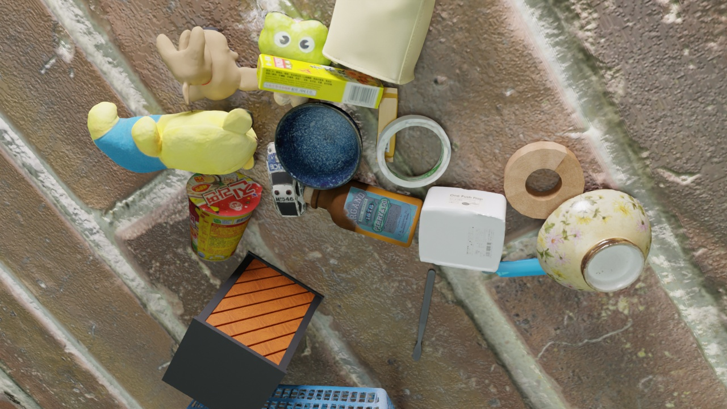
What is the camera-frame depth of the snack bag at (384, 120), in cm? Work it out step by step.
Opposite edges: (391, 87), (386, 161)
Physical span across the view ≈ 9.5 cm
Span in the image = √((391 − 386)² + (161 − 87)²) = 74 px
Focal length ≈ 520 px
Distance = focal length × physical span / span in the image = 520 × 9.5 / 74 = 66.8 cm
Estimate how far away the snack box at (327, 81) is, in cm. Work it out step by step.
Opposite edges: (256, 70), (383, 93)
Physical span across the view ≈ 15.3 cm
Span in the image = √((383 − 256)² + (93 − 70)²) = 129 px
Distance = focal length × physical span / span in the image = 520 × 15.3 / 129 = 61.7 cm
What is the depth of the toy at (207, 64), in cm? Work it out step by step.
Opposite edges: (168, 68), (256, 69)
Physical span across the view ≈ 10.9 cm
Span in the image = √((256 − 168)² + (69 − 68)²) = 88 px
Distance = focal length × physical span / span in the image = 520 × 10.9 / 88 = 64.4 cm
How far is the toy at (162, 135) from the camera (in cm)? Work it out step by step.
Opposite edges: (90, 136), (257, 143)
Physical span across the view ≈ 21.9 cm
Span in the image = √((257 − 90)² + (143 − 136)²) = 167 px
Distance = focal length × physical span / span in the image = 520 × 21.9 / 167 = 68.2 cm
